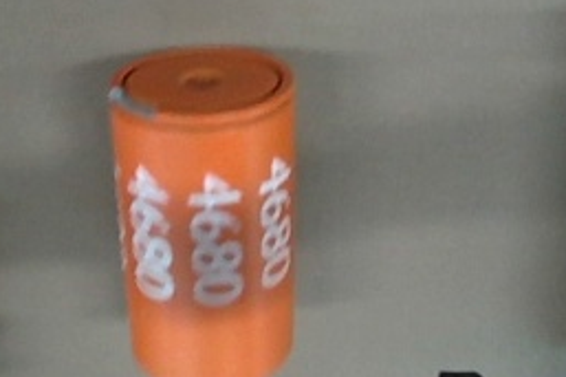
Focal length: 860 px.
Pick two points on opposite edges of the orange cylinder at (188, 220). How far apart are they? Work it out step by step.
True span ≈ 4.3 cm
Edges: (120, 222), (294, 218)
Apparent span = √((294 − 120)² + (222 − 218)²) = 174 px
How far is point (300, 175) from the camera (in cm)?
24.6
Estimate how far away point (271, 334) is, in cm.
21.9
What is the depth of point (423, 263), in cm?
26.0
